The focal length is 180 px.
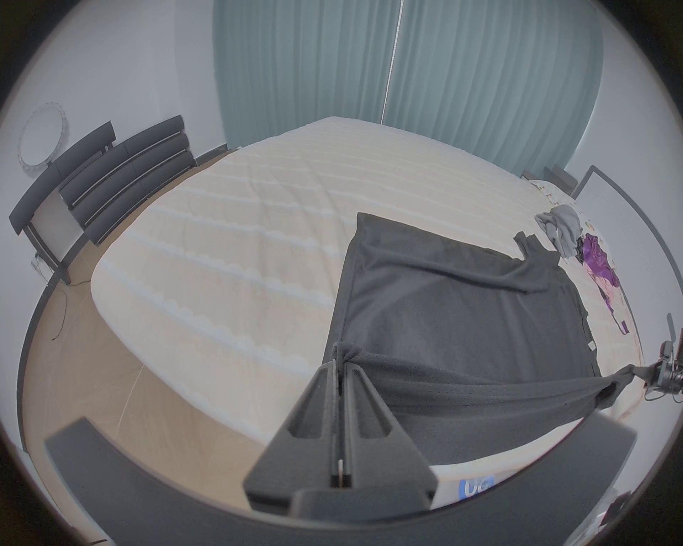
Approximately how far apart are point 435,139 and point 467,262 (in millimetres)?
1480

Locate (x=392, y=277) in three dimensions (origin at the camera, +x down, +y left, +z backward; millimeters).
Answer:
(5, -65, -228)

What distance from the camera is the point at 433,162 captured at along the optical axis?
57.2cm

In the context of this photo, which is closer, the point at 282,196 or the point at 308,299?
the point at 308,299

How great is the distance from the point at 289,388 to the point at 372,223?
0.244 m

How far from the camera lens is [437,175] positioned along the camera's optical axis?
0.489 meters

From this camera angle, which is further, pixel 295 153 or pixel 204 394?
pixel 295 153

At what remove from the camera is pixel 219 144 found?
1585 millimetres

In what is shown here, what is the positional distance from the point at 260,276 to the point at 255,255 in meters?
0.037

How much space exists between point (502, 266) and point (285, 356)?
1.209 feet

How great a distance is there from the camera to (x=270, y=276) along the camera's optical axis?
0.217 meters

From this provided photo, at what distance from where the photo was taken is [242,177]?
0.368m

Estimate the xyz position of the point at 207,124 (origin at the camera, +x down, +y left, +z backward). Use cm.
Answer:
(-152.5, 136.9, -129.9)

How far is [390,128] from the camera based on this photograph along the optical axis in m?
0.918

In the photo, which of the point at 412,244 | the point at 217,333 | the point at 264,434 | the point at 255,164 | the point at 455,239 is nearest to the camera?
the point at 264,434

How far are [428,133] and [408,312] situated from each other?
5.215 feet

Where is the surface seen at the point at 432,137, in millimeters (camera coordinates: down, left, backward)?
(-1066, -714, -1157)

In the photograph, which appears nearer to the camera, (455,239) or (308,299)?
(308,299)

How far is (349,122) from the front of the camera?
0.896m

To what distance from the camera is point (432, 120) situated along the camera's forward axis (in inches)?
41.63

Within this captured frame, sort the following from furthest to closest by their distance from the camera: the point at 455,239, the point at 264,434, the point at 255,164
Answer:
the point at 255,164 > the point at 455,239 > the point at 264,434

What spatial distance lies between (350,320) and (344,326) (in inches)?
0.39

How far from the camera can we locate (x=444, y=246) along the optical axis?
0.893 feet
